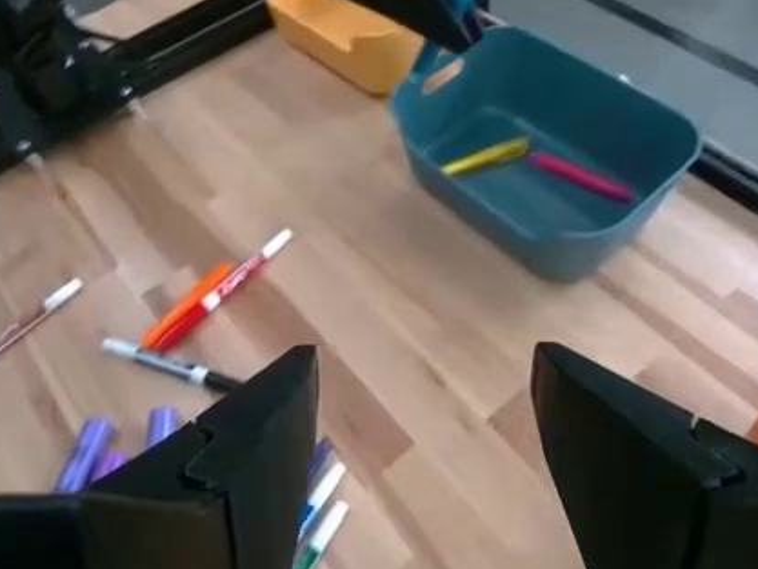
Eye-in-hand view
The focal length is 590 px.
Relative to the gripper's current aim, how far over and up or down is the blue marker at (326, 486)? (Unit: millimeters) left: 42, then down: 200
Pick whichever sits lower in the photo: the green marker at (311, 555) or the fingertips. The green marker at (311, 555)
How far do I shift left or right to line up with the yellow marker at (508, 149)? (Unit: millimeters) right: 101
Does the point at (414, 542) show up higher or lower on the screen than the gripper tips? Lower
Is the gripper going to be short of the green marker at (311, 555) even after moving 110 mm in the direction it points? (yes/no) Yes
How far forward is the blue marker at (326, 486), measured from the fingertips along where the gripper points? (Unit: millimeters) 198
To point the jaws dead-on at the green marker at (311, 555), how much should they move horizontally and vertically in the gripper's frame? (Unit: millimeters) left: 49, then down: 225
